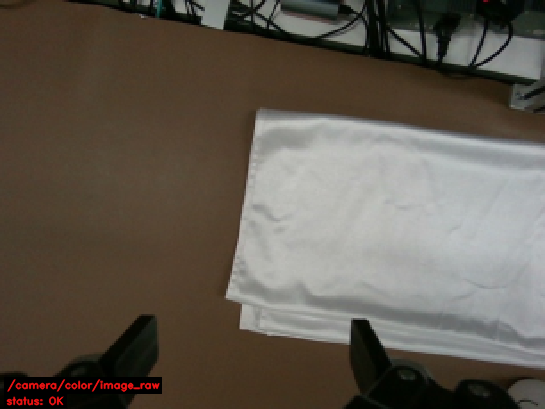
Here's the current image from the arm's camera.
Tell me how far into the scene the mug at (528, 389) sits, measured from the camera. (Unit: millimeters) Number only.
502
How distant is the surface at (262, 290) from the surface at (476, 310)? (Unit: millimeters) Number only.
343
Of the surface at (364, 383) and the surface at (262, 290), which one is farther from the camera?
surface at (262, 290)
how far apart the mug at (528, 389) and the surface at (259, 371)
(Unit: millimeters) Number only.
414
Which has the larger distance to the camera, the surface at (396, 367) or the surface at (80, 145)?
surface at (80, 145)
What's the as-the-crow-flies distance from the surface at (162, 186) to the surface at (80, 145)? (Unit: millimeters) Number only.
154
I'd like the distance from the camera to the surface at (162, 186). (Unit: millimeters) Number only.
540
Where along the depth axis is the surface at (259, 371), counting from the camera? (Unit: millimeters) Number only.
531
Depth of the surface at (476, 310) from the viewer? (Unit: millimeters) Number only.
523
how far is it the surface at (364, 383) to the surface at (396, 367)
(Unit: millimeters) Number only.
22
